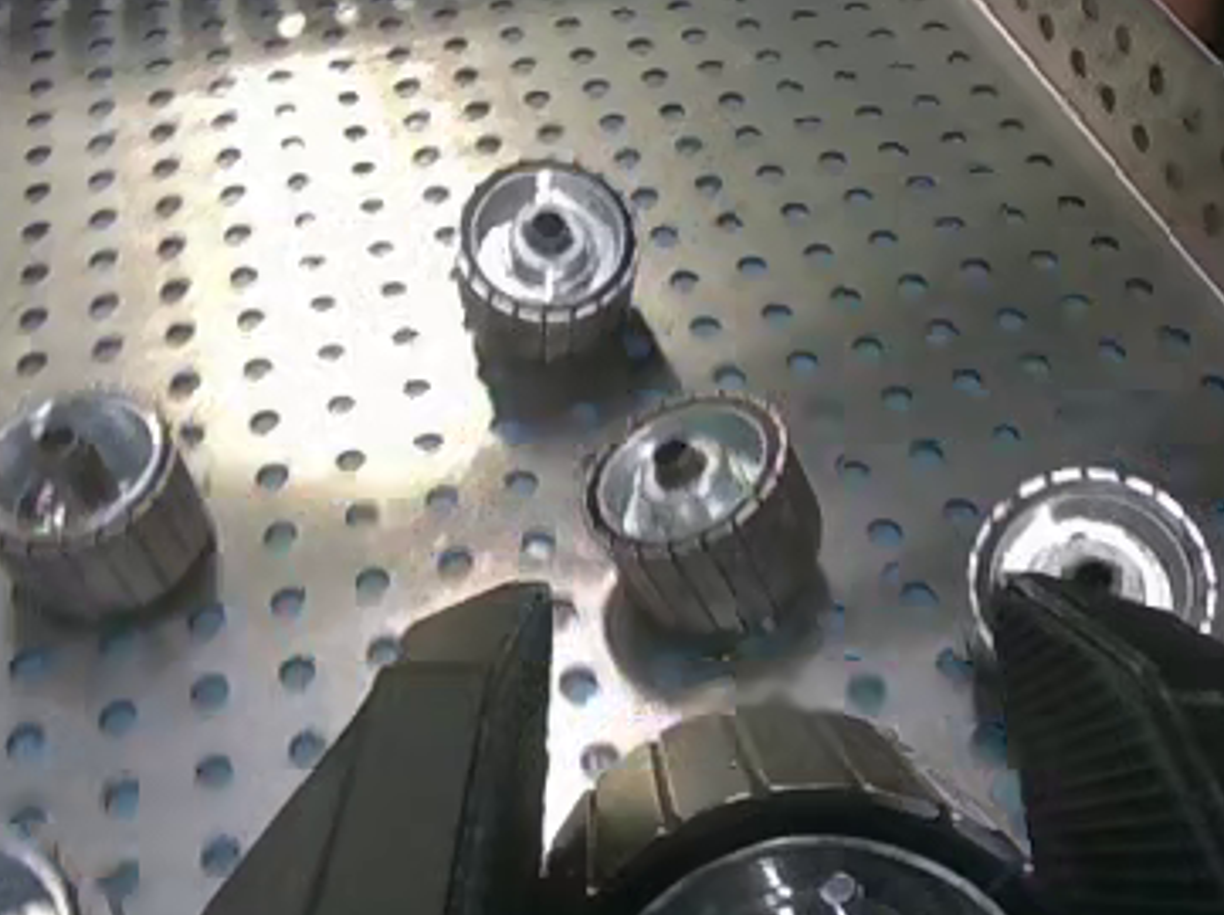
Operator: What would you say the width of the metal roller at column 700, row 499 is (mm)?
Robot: roughly 35 millimeters
